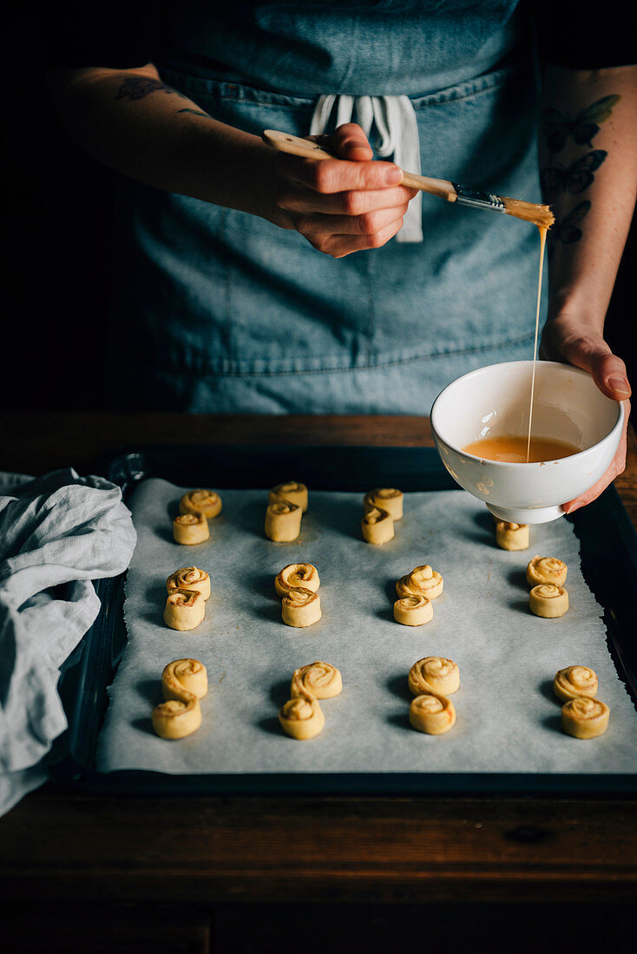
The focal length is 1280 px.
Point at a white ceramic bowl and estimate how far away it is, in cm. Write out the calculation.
Location: (509, 414)
Edge pixels: (433, 429), (618, 441)
Size in the image = √((618 - 433)² + (441 - 429)²) = 185 px
True size ≈ 13.6 cm
Distance = focal length × true size / size in the image = 1280 × 13.6 / 185 = 94.1 cm
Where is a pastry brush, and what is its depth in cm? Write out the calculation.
Location: (426, 183)
Edge pixels: (263, 134), (552, 220)
Size in the image = √((552 - 263)² + (220 - 134)²) = 302 px
True size ≈ 21.3 cm
Distance = focal length × true size / size in the image = 1280 × 21.3 / 302 = 90.3 cm
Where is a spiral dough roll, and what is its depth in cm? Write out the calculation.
Location: (180, 699)
Edge pixels: (170, 737), (191, 659)
Size in the image = √((191 - 170)² + (737 - 659)²) = 81 px
True size ≈ 5.5 cm
Distance = focal length × true size / size in the image = 1280 × 5.5 / 81 = 86.9 cm
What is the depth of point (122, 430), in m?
1.138
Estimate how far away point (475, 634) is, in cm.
94.8
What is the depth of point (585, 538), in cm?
103.4
